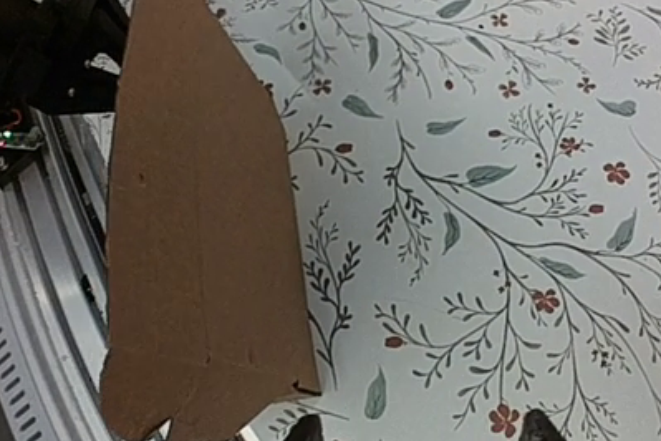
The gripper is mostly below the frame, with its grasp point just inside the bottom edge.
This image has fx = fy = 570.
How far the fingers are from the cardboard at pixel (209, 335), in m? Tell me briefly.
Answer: Approximately 0.138 metres.
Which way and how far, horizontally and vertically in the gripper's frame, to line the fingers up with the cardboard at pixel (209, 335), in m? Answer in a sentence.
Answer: Go 0.080 metres to the left and 0.065 metres down.
